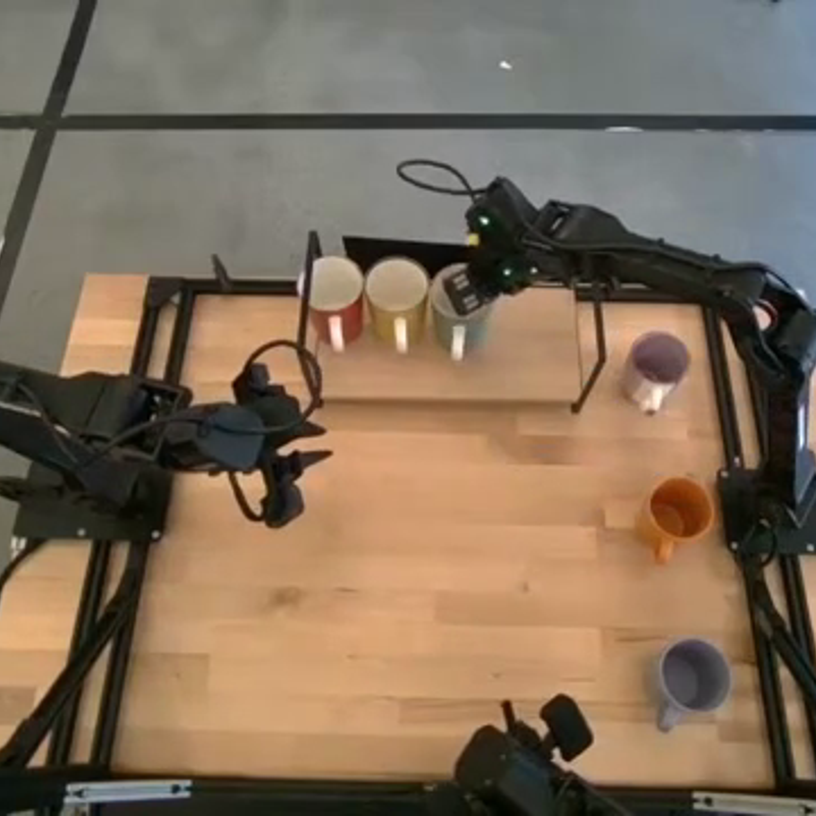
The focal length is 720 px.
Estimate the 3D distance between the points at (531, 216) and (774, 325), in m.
0.29
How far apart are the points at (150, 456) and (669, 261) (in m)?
0.55
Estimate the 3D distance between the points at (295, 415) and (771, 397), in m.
0.52
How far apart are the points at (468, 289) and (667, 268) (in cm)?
27.7
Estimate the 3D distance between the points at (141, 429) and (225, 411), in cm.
8.9
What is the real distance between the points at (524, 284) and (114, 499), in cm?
58.6
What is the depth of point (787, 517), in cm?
93.7
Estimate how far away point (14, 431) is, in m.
0.82
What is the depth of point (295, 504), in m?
0.76
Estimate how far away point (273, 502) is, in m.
0.77
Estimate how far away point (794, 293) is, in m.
0.74
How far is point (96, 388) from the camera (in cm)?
67.7
